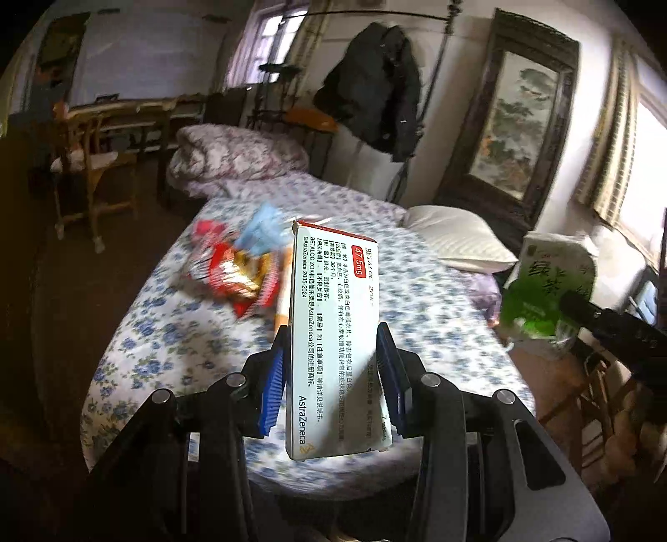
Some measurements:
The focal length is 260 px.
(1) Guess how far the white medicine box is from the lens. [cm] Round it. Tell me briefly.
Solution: Its depth is about 10 cm.
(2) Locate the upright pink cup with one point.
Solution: The camera can't see the upright pink cup from here.
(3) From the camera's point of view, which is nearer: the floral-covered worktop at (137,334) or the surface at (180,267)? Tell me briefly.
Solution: Should be the floral-covered worktop at (137,334).
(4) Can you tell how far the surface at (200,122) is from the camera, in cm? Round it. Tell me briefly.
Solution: I'd say 276 cm.
